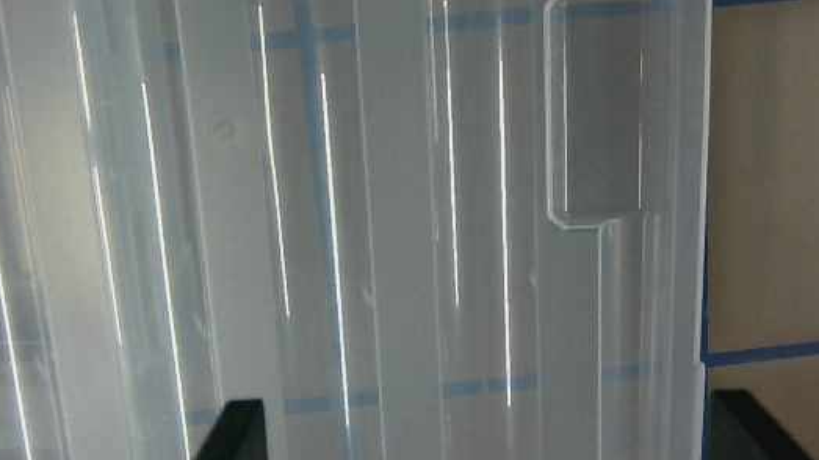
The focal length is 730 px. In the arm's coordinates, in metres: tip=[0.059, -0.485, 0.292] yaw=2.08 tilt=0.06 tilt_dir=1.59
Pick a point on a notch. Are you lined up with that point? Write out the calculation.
Notch: pixel (603, 110)
Spot straight below the gripper: (427, 182)
Gap right in the picture: about 0.109 m
Gap up in the picture: about 0.042 m
Picture right, in the arm's axes = (cos(yaw), sin(yaw)) = (cos(2.08), sin(2.08)) = (-0.487, 0.873)
Picture up, in the arm's axes = (-sin(yaw), cos(yaw)) = (-0.873, -0.487)
Move = gap right * picture right + gap up * picture up = 0.109 * (-0.487, 0.873) + 0.042 * (-0.873, -0.487) = (-0.090, 0.075) m
New position = tip + move = (0.059, -0.485) + (-0.090, 0.075) = (-0.031, -0.410) m
Length of the move = sqrt((-0.090)^2 + 0.075^2) = 0.117 m
Lined up (within 0.02 m)? 0.117 >= 0.02, so no
